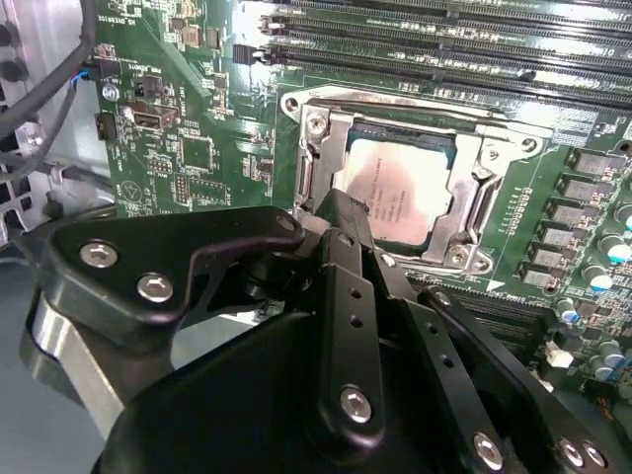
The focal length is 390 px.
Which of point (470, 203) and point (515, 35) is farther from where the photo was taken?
point (470, 203)

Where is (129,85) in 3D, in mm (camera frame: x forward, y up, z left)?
(179, 68, 85)

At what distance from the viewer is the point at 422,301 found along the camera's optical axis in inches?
4.74

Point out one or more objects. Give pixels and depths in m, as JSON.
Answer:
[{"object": "green motherboard", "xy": [197, 148], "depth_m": 0.185}, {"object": "cpu", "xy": [395, 188], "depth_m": 0.163}]

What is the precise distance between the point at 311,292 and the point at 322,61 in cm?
9.6

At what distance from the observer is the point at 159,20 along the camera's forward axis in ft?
0.528

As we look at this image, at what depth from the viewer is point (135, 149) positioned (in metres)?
0.194

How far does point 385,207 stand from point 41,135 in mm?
198

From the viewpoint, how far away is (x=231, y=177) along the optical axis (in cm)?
18.8

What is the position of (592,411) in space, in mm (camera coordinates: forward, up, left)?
(192, -88, -138)

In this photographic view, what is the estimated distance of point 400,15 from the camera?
13.7 cm

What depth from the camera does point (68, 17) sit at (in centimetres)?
18.4

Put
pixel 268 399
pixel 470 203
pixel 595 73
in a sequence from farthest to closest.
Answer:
pixel 470 203, pixel 595 73, pixel 268 399

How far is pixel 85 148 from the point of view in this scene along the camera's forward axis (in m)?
0.219

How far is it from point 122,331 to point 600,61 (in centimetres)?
16.2

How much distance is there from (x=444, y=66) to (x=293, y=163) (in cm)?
7.3

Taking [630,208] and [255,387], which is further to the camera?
[630,208]

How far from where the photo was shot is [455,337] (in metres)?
0.110
